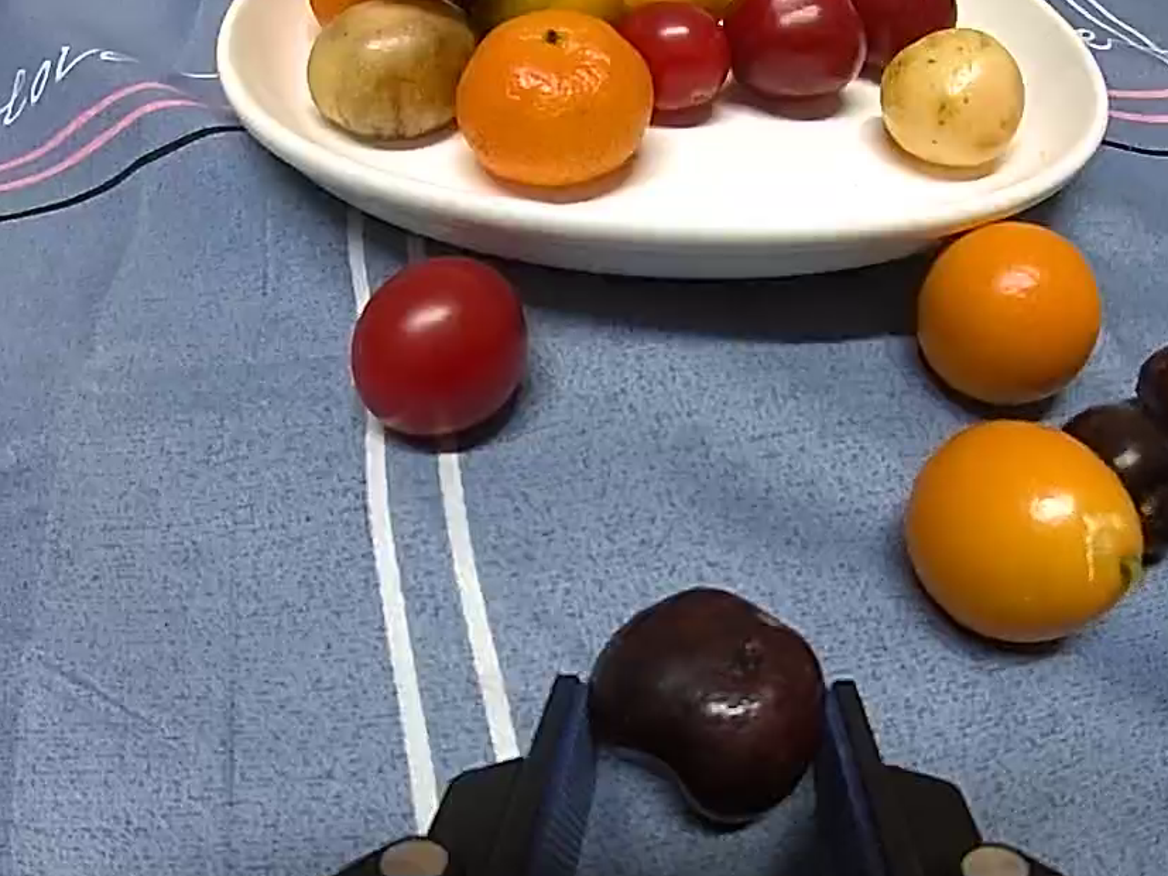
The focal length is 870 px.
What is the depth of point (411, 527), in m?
0.142
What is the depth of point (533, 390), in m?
0.162
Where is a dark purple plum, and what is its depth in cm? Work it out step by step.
Pixel: (708, 695)
Edges: (619, 630), (808, 769)
Span in the image = √((808 - 619)² + (769 - 630)²) = 235 px
Actual span ≈ 3.1 cm
Depth = focal length · actual span / span in the image = 870 · 3.1 / 235 = 11.5 cm
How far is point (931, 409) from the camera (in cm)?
17.1
